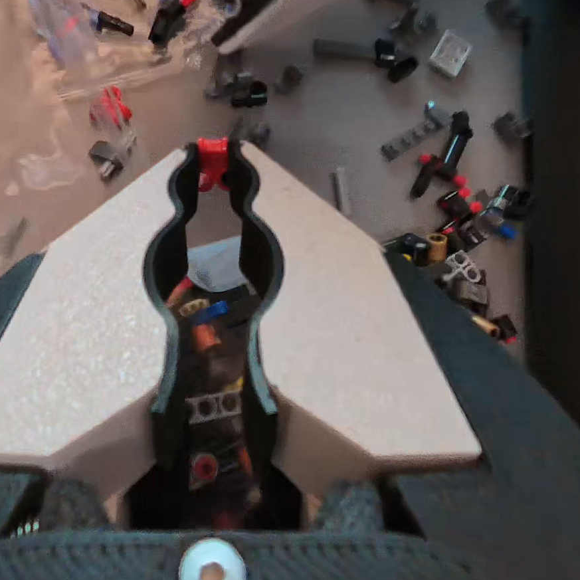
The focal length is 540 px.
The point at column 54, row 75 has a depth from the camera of twenty-one centimetres.
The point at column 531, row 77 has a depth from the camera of twenty-nine centimetres.
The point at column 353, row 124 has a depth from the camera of twenty-five centimetres.
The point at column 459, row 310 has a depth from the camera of nine centimetres.
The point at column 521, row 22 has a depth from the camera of thirty centimetres.
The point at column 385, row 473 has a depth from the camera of seven centimetres.
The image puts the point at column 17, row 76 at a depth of twenty centimetres.
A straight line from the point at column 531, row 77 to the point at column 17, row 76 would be twenty-six centimetres long.
